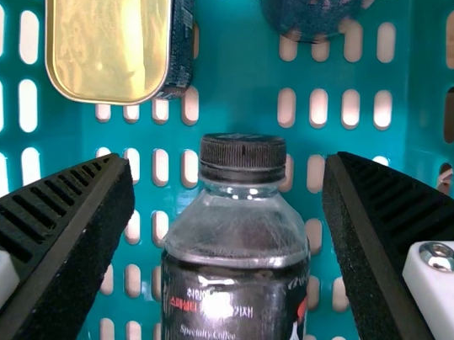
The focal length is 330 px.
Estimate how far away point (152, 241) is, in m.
0.202
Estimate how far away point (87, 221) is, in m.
0.084
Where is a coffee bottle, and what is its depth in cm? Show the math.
Location: (234, 226)
Edges: (165, 236), (306, 236)
Apparent size = 306 - 165 = 141 px
Real size ≈ 6.1 cm
Depth = focal length * real size / apparent size = 330 * 6.1 / 141 = 14.3 cm
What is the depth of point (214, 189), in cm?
14.1
